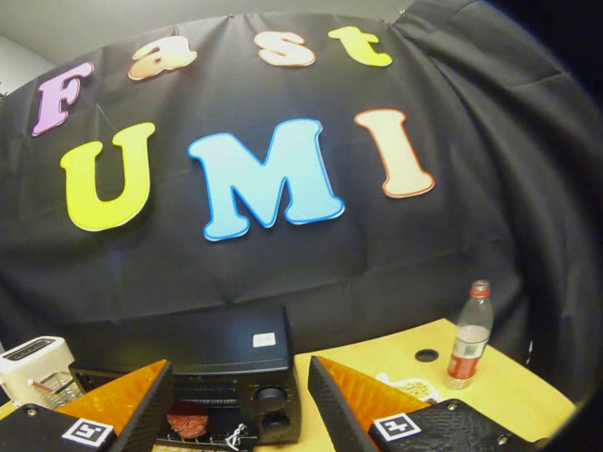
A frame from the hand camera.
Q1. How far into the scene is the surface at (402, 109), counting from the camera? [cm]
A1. About 69.1 cm.

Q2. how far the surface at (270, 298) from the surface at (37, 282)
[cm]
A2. About 72.4 cm, straight-line.

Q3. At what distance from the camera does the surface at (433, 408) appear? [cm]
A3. Roughly 6.9 cm.

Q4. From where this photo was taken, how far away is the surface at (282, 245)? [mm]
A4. I'd estimate 600 mm.

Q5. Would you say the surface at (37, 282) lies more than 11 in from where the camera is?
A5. yes

